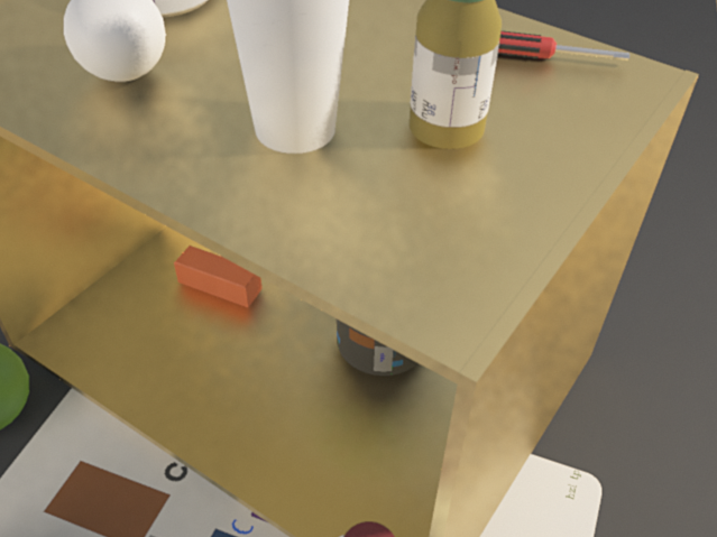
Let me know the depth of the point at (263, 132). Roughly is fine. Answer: The depth is 17in.
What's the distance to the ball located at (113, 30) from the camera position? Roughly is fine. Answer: It's about 17in away.
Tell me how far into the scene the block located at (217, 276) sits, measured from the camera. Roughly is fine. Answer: Its depth is about 28in.
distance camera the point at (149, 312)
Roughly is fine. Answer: About 29in from the camera.
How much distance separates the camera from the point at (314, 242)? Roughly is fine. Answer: That's 15in.
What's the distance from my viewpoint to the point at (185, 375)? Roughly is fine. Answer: I'd say 27in.
